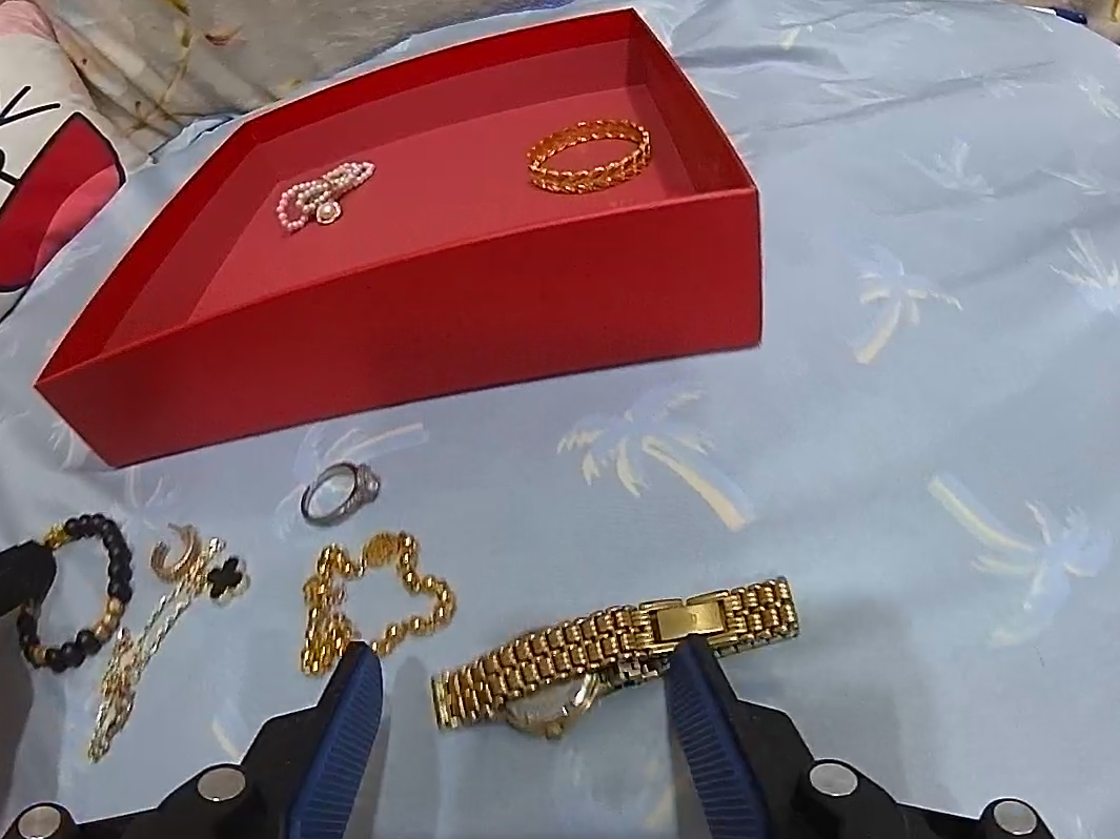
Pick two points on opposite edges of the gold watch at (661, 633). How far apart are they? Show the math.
Physical size: about 7.7 cm
Endpoints: (438, 727), (787, 581)
Size in the image = sqrt((787 - 438)^2 + (727 - 581)^2) = 378 px
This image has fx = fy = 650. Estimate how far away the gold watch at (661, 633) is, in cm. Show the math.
Distance from the camera = focal length * physical size / size in the image = 650 * 7.7 / 378 = 13.2 cm
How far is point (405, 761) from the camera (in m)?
0.126
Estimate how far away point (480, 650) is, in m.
0.139
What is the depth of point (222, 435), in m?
0.205
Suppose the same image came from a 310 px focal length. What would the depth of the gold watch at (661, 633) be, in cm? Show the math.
Distance from the camera = focal length * physical size / size in the image = 310 * 7.7 / 378 = 6.3 cm
